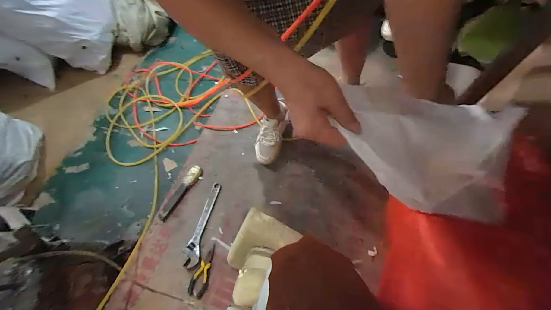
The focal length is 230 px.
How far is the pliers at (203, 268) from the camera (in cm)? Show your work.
Edge pixels: (214, 245), (189, 295)
Real size across the view ≈ 17.7 cm
Size in pixels = sqrt((214 - 189)^2 + (295 - 245)^2) = 56 px
Distance = focal length * real size / size in pixels = 230 * 17.7 / 56 = 72.7 cm
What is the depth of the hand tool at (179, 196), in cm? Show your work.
Edge pixels: (199, 167), (159, 218)
Real size across the view ≈ 23.5 cm
Size in pixels = sqrt((199 - 159)^2 + (218 - 167)^2) = 65 px
Distance = focal length * real size / size in pixels = 230 * 23.5 / 65 = 83.2 cm
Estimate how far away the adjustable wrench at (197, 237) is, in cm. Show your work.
Edge pixels: (213, 183), (188, 270)
Real size across the view ≈ 30.2 cm
Size in pixels = sqrt((213 - 188)^2 + (270 - 183)^2) = 91 px
Distance = focal length * real size / size in pixels = 230 * 30.2 / 91 = 76.3 cm
